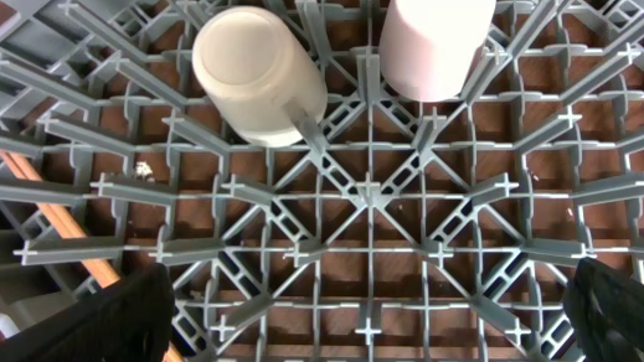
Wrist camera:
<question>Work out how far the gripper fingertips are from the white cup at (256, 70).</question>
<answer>157 mm</answer>
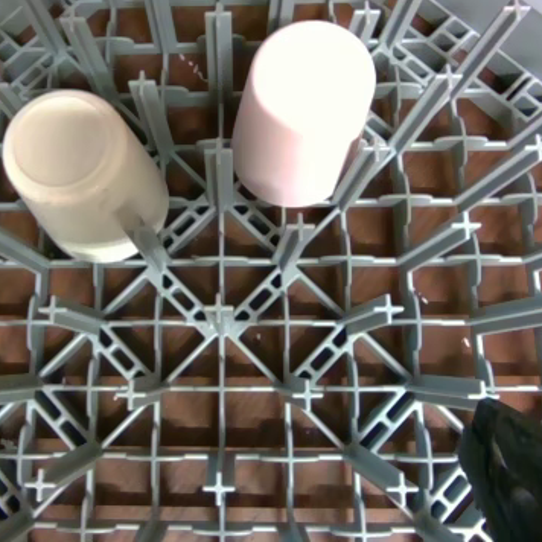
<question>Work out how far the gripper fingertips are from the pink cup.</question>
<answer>182 mm</answer>
